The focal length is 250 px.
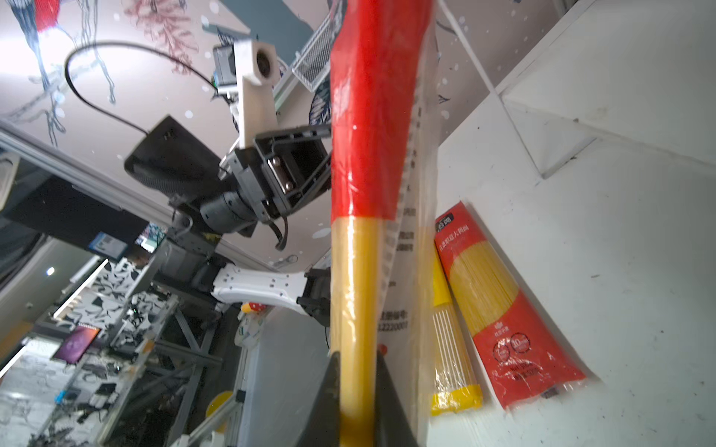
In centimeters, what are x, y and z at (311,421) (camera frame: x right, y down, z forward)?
(-1.1, 4.7, 6.3)

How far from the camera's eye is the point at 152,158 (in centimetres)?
22.8

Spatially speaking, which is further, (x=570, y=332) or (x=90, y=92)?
(x=90, y=92)

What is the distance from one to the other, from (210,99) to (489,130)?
2.036ft

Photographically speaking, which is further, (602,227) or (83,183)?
(83,183)

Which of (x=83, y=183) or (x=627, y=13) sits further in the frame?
(x=83, y=183)

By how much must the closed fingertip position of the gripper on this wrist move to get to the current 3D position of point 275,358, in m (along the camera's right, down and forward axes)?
(-0.225, 0.311, 0.602)

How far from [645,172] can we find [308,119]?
0.595m

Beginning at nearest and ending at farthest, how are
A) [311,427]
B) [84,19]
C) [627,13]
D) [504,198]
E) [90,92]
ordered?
[311,427]
[627,13]
[504,198]
[84,19]
[90,92]

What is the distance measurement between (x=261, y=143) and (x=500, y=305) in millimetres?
333

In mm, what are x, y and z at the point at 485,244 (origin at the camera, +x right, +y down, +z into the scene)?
(200, 36, 391)

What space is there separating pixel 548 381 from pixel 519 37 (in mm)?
706

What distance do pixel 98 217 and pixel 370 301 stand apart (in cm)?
91.3

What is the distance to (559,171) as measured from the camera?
0.386 m

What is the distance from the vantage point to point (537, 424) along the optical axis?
10.46 inches

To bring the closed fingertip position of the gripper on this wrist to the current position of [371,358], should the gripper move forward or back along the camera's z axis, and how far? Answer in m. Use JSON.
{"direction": "back", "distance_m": 0.027}

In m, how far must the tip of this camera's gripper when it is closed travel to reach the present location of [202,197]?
0.251

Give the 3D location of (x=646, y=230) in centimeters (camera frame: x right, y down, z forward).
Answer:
(32.3, 1.1, 28.0)

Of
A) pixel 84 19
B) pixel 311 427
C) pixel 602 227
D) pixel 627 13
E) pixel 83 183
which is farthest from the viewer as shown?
pixel 83 183

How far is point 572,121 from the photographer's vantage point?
23.0 centimetres

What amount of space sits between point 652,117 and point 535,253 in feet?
0.675

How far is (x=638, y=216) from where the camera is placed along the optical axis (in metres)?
0.291

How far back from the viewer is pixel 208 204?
0.906 feet

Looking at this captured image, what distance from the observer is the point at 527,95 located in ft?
0.943

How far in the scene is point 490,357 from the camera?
0.310m

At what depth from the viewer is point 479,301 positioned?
349 millimetres

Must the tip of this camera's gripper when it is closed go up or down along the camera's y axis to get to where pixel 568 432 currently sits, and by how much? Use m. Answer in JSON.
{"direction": "down", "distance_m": 0.147}
